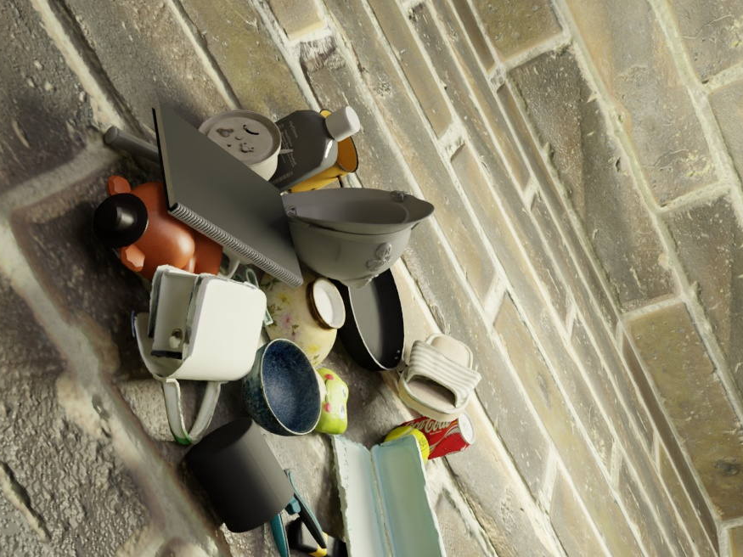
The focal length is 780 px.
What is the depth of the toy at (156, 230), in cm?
80.8
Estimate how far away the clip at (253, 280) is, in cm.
95.6
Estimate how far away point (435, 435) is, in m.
1.128
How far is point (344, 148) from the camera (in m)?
1.100
